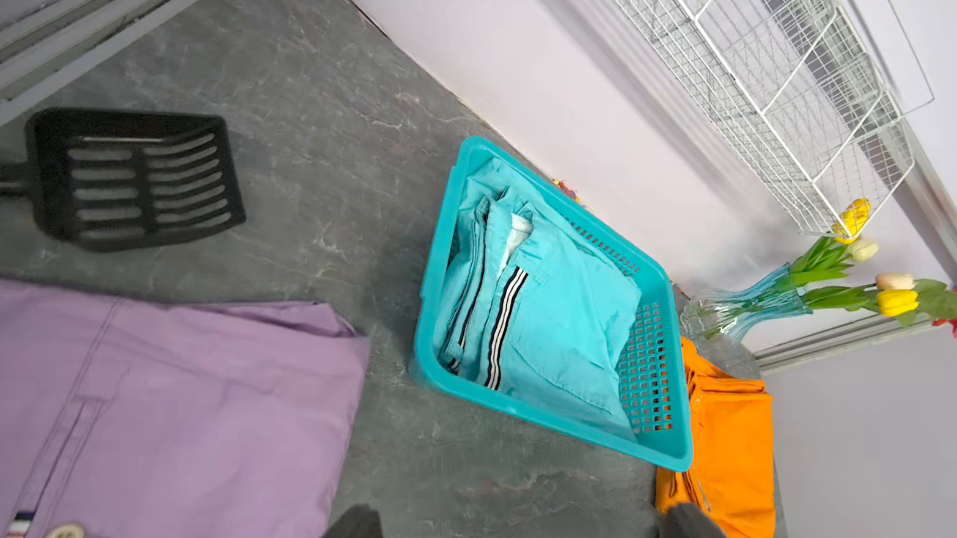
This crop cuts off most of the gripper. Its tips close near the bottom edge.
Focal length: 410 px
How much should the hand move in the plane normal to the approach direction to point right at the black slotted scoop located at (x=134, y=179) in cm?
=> left 28.9, up 1.9
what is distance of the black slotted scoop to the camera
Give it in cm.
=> 31.4
